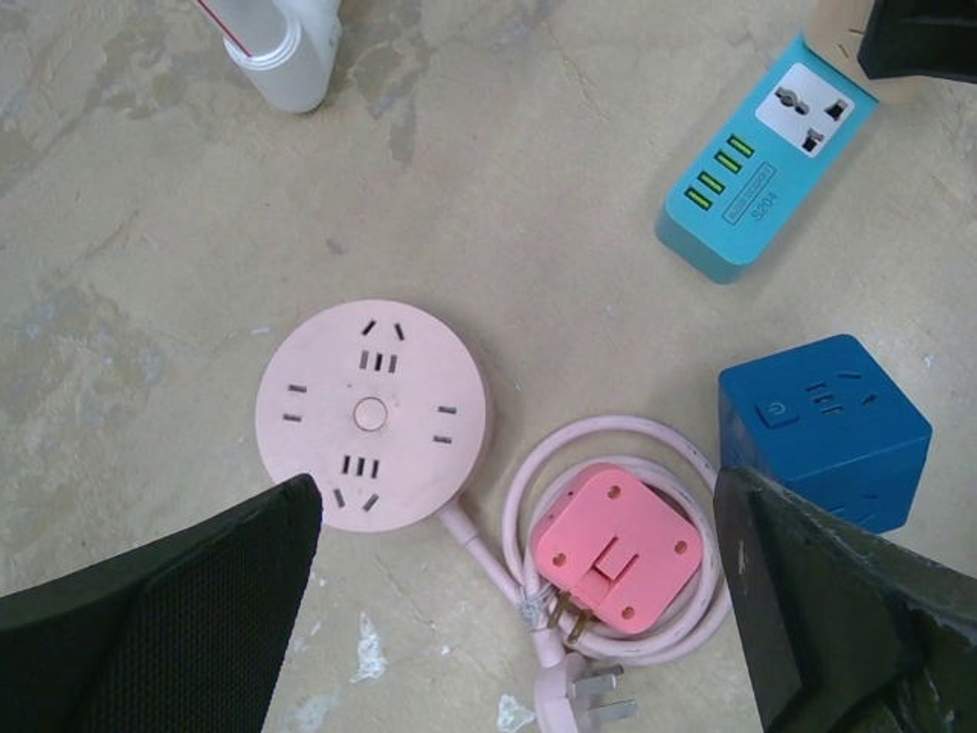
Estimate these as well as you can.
Question: Suppose the image is mirrored top-to-bottom; is the plug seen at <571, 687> then positioned higher in it than the blue cube socket seen at <823, 426>?
Answer: yes

Question: If the pink adapter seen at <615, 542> were shoved sideways into the blue cube socket seen at <823, 426>, which side of the pink adapter would take the hit, right or left, as the camera sees it?
Answer: right

Question: If this image were shown on a transparent display and viewed from its front, is the blue cube socket seen at <823, 426> to the right or left of the pink adapter?
Answer: right

Question: Turned a quarter turn counterclockwise, would the plug sit above the round pink socket seen at <373, 397> in the picture?
Answer: yes

Question: Reading the photo as a north-up map, which of the plug or the round pink socket seen at <373, 397> would you reach first when walking in from its southern edge?
Answer: the plug

